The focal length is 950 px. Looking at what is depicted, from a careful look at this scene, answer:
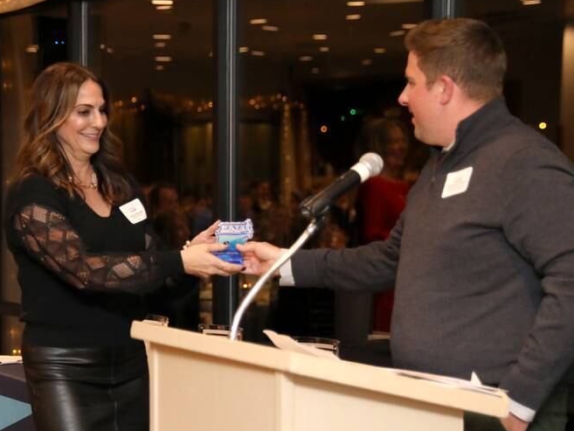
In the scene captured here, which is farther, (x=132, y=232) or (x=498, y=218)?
(x=132, y=232)

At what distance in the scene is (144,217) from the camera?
303 cm

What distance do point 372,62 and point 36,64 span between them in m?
2.48

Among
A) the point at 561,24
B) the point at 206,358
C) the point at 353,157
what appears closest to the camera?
the point at 206,358

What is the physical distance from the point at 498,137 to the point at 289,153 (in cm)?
169

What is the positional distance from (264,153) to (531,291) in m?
1.95

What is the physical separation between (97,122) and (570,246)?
61.2 inches

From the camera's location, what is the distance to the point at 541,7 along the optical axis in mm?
2841

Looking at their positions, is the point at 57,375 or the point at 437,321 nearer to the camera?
the point at 437,321

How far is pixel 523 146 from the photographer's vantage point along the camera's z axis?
79.9 inches

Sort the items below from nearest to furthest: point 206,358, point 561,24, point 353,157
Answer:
point 206,358, point 561,24, point 353,157

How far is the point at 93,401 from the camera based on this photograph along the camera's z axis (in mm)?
2813

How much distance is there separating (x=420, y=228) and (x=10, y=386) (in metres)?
2.11

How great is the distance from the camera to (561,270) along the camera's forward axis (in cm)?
191

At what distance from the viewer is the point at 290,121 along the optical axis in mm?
3727

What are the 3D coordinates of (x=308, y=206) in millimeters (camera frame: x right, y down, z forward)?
(44, -18, 1932)

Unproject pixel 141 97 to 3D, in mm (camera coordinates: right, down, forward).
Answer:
(-676, -550, 4440)

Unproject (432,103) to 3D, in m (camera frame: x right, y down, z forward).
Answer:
(0.33, -0.26, 2.18)

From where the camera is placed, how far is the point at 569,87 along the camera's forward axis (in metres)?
2.73

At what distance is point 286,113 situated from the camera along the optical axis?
375 centimetres

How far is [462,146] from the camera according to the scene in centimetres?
214

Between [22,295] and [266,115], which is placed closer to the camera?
[22,295]

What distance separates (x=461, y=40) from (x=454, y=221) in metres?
0.41
